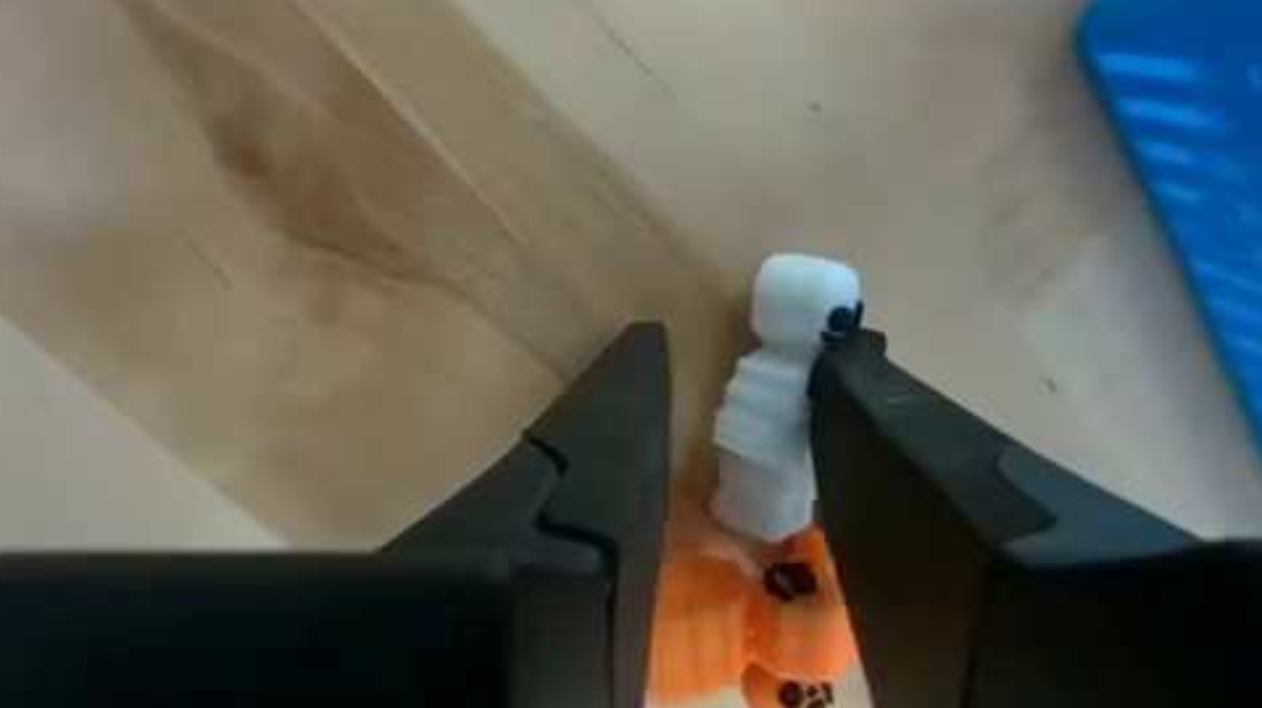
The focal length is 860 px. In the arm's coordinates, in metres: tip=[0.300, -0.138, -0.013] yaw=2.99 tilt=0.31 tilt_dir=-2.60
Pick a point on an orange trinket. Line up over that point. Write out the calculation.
Orange trinket: at (736, 611)
Where the gripper would land: (754, 377)
Offset right in the picture ~ -0.005 m
Offset up in the picture ~ -0.025 m
Picture right, in the arm's axes = (cos(yaw), sin(yaw)) = (cos(2.99), sin(2.99)) = (-0.989, 0.151)
Picture up, in the arm's axes = (-sin(yaw), cos(yaw)) = (-0.151, -0.989)
Move = offset right * picture right + offset up * picture up = -0.005 * (-0.989, 0.151) + (-0.025) * (-0.151, -0.989) = (0.009, 0.024) m
Goal = tip + move = (0.300, -0.138) + (0.009, 0.024) = (0.309, -0.114) m
Length of the move = sqrt(0.009**2 + 0.024**2) = 0.026 m
Already lined up (within 0.02 m)? 0.026 >= 0.02, so no
